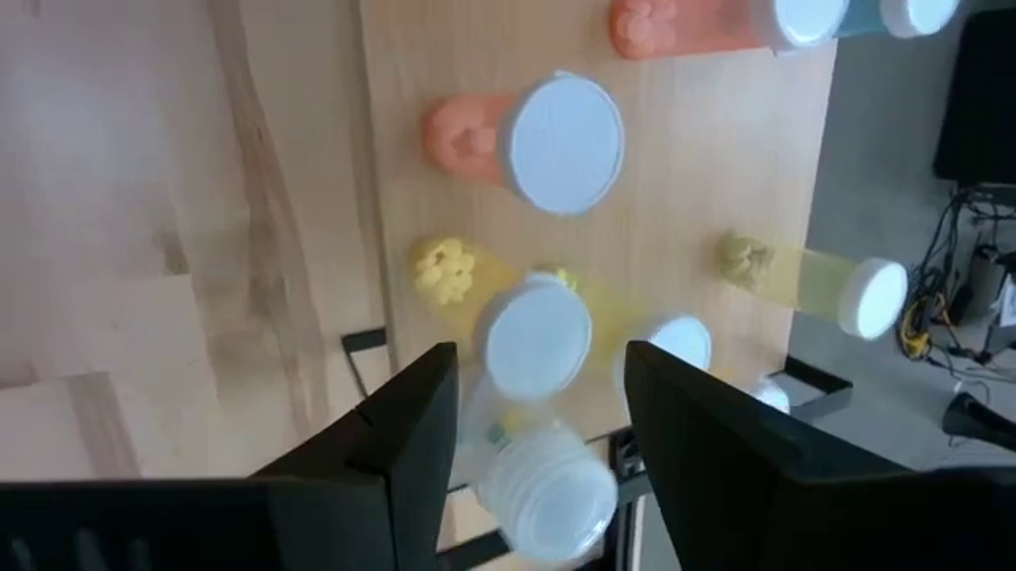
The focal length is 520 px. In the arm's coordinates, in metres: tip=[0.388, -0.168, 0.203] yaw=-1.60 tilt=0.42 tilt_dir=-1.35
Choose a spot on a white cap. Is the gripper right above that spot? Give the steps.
White cap: at (562, 129)
Where the gripper would land: (551, 370)
Gap right in the image ≈ 0.002 m
Gap up in the image ≈ 0.050 m
Image right, in the arm's axes = (cos(yaw), sin(yaw)) = (cos(-1.60), sin(-1.60)) = (-0.029, -1.000)
Image up, in the arm's axes = (-sin(yaw), cos(yaw)) = (1.000, -0.029)
Move = gap right * image right + gap up * image up = 0.002 * (-0.029, -1.000) + 0.050 * (1.000, -0.029) = (0.050, -0.003) m
New position = tip + move = (0.388, -0.168) + (0.050, -0.003) = (0.438, -0.171) m
Length of the move = sqrt(0.050^2 + (-0.003)^2) = 0.050 m
Lined up (within 0.02 m)? 0.050 >= 0.02, so no
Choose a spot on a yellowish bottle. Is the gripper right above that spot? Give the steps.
Yellowish bottle: at (834, 287)
Where the gripper would land: (551, 370)
Gap right in the image ≈ 0.119 m
Gap up in the image ≈ 0.001 m
Image right, in the arm's axes = (cos(yaw), sin(yaw)) = (cos(-1.60), sin(-1.60)) = (-0.029, -1.000)
Image up, in the arm's axes = (-sin(yaw), cos(yaw)) = (1.000, -0.029)
Move = gap right * image right + gap up * image up = 0.119 * (-0.029, -1.000) + 0.001 * (1.000, -0.029) = (-0.002, -0.119) m
New position = tip + move = (0.388, -0.168) + (-0.002, -0.119) = (0.386, -0.287) m
Length of the move = sqrt((-0.002)^2 + (-0.119)^2) = 0.119 m
Lined up (within 0.02 m)? 0.119 >= 0.02, so no
